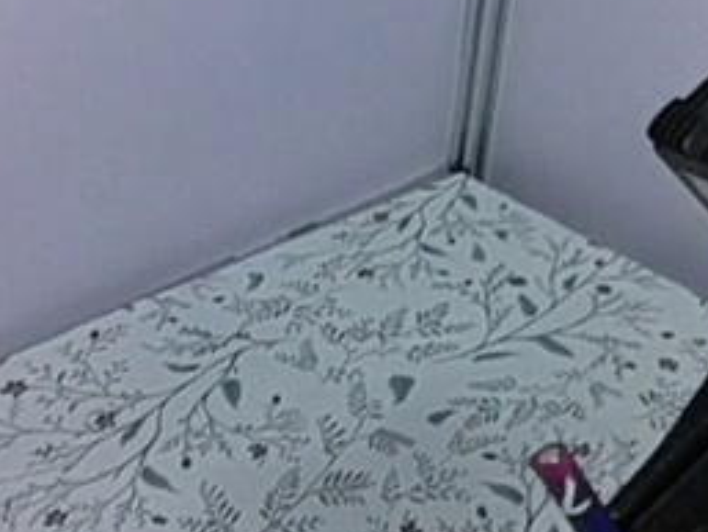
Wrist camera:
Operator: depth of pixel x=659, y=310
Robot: About 752mm.
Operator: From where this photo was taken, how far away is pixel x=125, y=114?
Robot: About 673mm.
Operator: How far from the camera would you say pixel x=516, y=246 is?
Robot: About 829mm.
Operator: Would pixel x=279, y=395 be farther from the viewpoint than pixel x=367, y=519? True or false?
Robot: True.
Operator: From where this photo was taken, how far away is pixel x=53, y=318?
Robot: About 704mm.
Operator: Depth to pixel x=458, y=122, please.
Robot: About 962mm.
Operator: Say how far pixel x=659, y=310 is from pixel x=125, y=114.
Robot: About 454mm.
